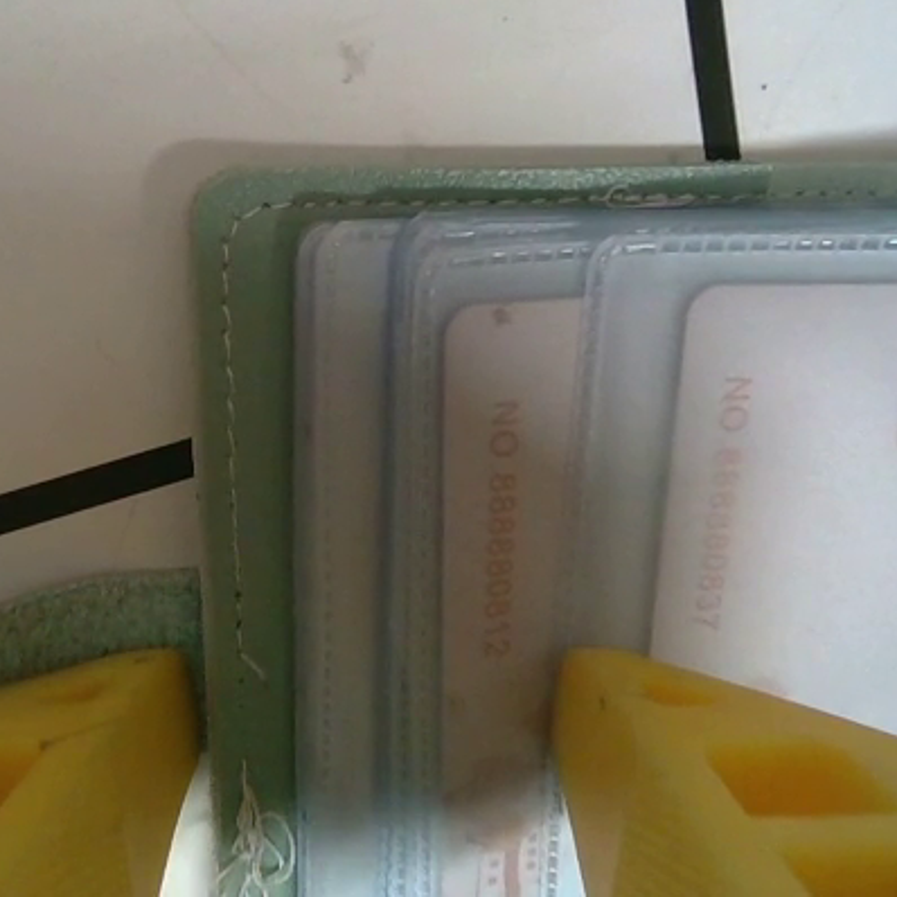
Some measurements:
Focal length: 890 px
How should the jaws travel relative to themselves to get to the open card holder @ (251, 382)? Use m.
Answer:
Left 0.011 meters, then up 0.034 meters, then forward 0.004 meters
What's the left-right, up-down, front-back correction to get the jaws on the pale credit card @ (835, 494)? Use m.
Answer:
Right 0.046 meters, then up 0.021 meters, then forward 0.005 meters
